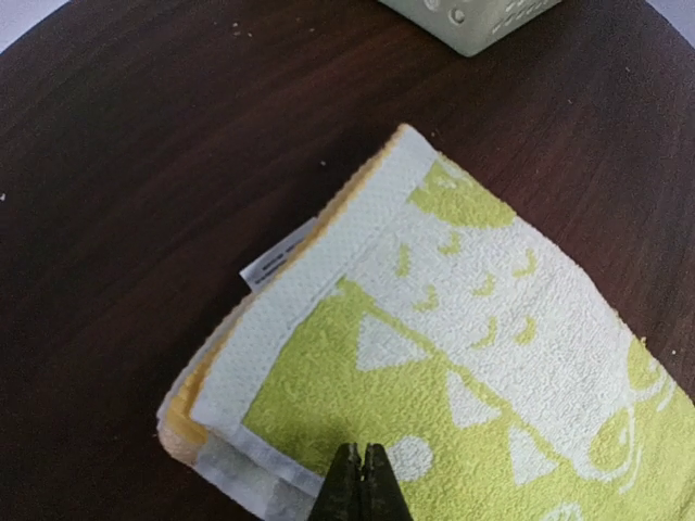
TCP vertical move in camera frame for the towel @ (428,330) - up
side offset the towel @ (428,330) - 2 centimeters to the right
